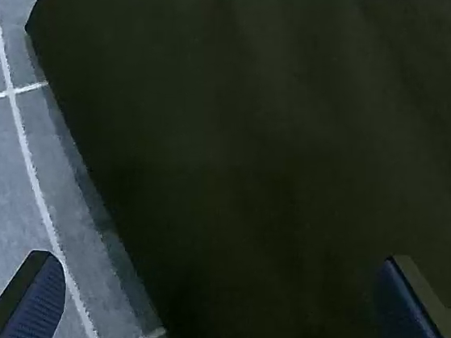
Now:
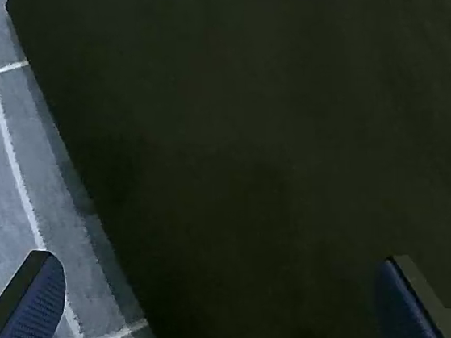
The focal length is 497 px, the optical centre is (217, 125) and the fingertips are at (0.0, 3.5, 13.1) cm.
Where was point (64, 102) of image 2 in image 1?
[82, 119]
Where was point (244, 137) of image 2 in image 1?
[258, 158]
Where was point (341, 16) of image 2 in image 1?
[351, 41]
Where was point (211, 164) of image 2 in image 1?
[227, 183]
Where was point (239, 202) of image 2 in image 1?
[253, 218]
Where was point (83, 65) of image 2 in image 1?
[103, 87]
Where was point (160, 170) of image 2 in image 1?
[178, 188]
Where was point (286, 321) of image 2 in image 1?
[291, 327]
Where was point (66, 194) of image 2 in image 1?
[85, 208]
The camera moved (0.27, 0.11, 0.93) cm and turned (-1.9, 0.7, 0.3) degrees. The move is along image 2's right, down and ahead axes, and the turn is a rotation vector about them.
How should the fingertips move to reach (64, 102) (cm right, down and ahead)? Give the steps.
In image 1: (82, 119)
Lens distortion: too large to triangulate
Estimated depth ≈ 19.1 cm
Right of the camera ≈ -6.1 cm
Down from the camera ≈ -0.9 cm
From the fingertips = (right, down, depth) - fingertips = (-6.1, -0.9, 19.1) - (0.0, 3.5, 13.1) = (-6.1, -4.4, 6.0) cm
Between the fingers? no
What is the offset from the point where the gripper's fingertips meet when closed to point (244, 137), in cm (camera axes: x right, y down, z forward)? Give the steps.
In image 1: (258, 158)
Lens distortion: small
With the camera's turn undone = (258, 158) rotated by (1.9, -0.7, -0.3) degrees = (252, 141)
Parallax in x = 252 - 244 = 8 px, too small to triangulate
Estimated depth ≈ 18.3 cm
Right of the camera = (x - centre x) · depth / focal length = (244 - 217) · 18.3 / 497 = 1.0 cm
Down from the camera = (y - centre y) · depth / focal length = (137 - 125) · 18.3 / 497 = 0.4 cm
From the fingertips = (right, down, depth) - fingertips = (1.0, 0.4, 18.3) - (0.0, 3.5, 13.1) = (1.0, -3.1, 5.2) cm
Between the fingers? no
